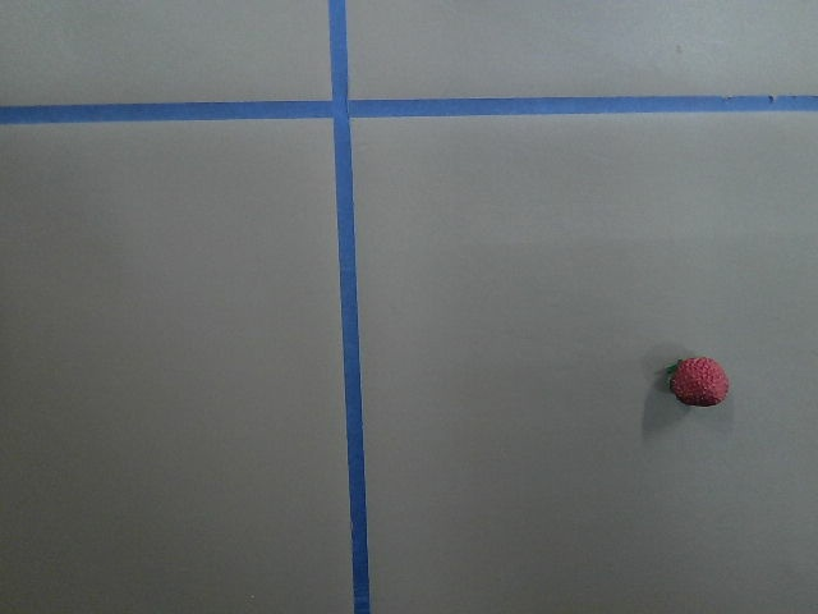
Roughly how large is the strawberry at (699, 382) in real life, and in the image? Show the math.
Actual size ≈ 2.9 cm
Endpoints: (695, 358), (703, 406)
Size in pixels = √((703 − 695)² + (406 − 358)²) = 49 px
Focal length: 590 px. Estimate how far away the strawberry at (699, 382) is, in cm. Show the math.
Depth = focal length × actual size / size in pixels = 590 × 2.9 / 49 = 34.9 cm
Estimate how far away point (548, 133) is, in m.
0.36
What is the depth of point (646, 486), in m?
0.38
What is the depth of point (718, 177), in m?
0.37
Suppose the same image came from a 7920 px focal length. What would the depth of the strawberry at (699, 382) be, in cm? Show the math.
Depth = focal length × actual size / size in pixels = 7920 × 2.9 / 49 = 468.7 cm
